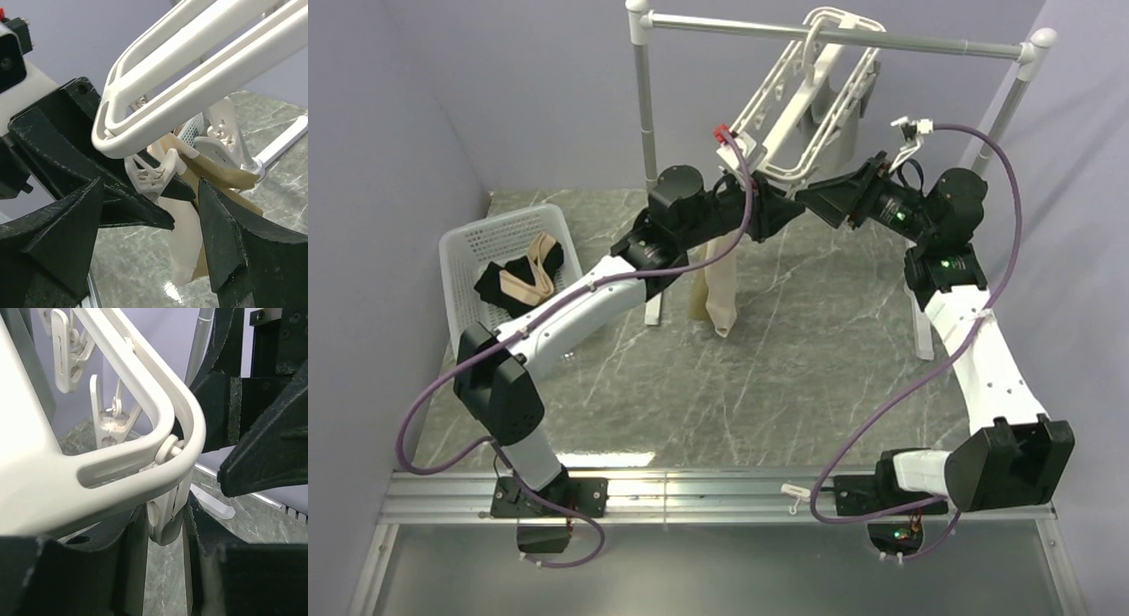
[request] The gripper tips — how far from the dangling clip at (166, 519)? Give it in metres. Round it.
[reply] Estimated at 0.04 meters.
